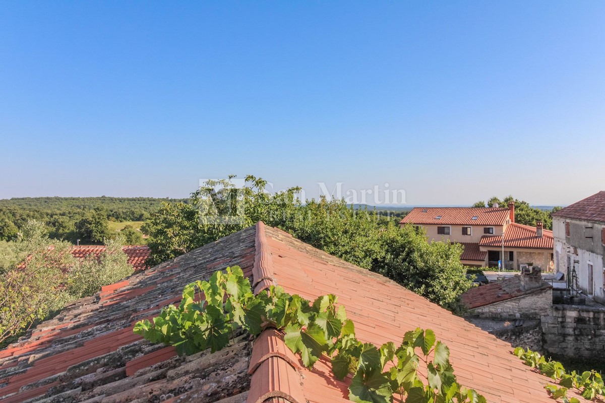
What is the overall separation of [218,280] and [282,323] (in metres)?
0.52

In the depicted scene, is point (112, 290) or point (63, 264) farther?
point (63, 264)

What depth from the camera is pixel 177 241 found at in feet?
54.5

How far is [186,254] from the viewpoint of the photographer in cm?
955

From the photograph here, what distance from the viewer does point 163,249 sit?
17.5m

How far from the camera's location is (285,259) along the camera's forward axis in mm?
4559

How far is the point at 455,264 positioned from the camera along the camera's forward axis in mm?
12445

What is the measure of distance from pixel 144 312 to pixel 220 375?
2.40m

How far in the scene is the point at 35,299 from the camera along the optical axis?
10.5 meters

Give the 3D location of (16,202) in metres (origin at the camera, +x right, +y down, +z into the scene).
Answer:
(-64.06, 0.17, 74.31)

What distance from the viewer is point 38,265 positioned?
43.0ft

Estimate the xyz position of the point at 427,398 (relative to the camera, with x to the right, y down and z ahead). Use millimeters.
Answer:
(600, 947, 1597)

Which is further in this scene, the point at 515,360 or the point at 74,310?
the point at 74,310

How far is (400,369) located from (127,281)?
22.6 ft

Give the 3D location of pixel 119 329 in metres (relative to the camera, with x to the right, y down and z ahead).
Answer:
(-1.91, 1.34, 3.46)

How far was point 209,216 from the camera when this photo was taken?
50.6 ft

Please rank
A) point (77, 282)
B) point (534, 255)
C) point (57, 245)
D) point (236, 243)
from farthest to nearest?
point (534, 255) > point (57, 245) > point (77, 282) > point (236, 243)

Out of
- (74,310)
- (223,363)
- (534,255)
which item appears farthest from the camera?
(534,255)

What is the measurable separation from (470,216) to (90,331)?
135ft

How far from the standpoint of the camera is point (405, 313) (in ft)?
14.0

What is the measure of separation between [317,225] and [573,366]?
34.9 ft

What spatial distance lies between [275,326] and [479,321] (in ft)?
45.7

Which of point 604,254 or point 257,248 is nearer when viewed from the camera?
point 257,248
